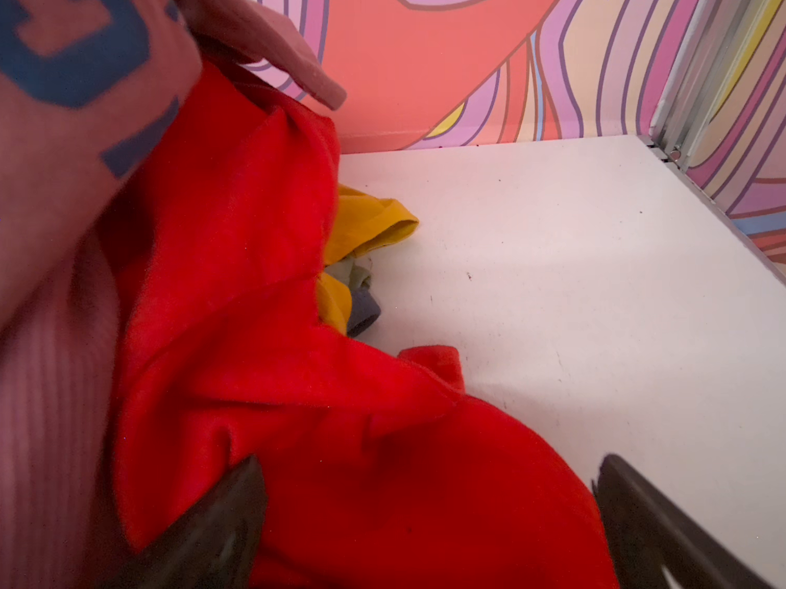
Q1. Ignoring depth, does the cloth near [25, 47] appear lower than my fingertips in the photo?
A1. No.

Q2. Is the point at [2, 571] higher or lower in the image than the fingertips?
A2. In the image, the point at [2, 571] appears lower than the fingertips.

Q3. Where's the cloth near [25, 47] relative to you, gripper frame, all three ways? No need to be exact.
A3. Approximately 6 cm left, 9 cm up and 1 cm forward.

